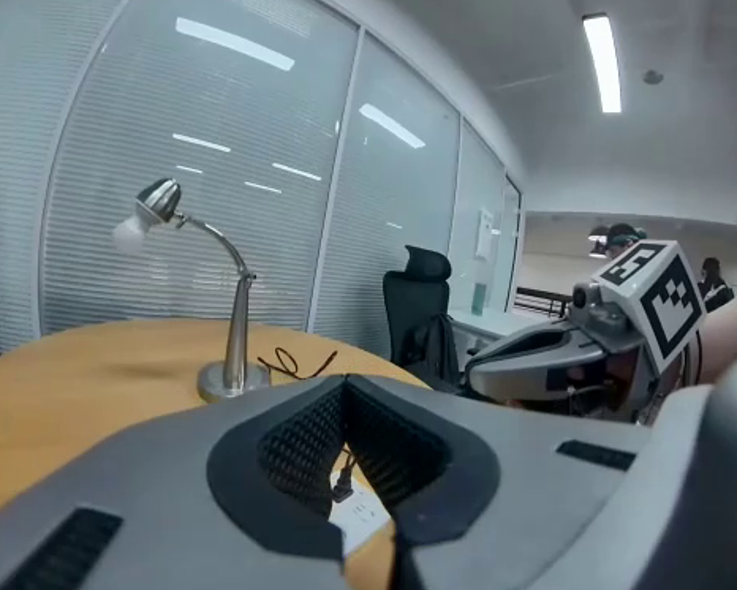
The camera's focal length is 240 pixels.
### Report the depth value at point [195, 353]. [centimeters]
In camera coordinates, point [195, 353] has a depth of 51.4 centimeters.

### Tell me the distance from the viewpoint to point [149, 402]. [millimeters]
In this image, the depth of point [149, 402] is roughly 302 millimeters.

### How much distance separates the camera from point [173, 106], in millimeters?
Point [173, 106] sits 494 millimeters from the camera.

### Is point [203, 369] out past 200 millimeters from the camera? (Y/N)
Y

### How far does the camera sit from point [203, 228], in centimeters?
The z-distance from the camera to point [203, 228] is 31.8 centimeters.

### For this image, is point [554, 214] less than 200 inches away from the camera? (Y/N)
Y

